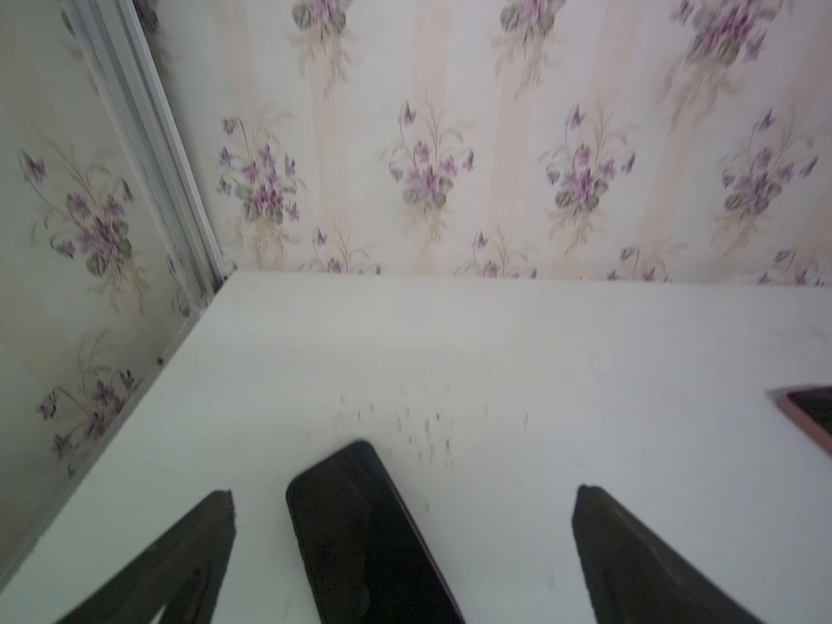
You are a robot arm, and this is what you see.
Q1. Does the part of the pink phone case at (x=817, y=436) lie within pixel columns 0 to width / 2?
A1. No.

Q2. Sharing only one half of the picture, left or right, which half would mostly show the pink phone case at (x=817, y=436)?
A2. Right.

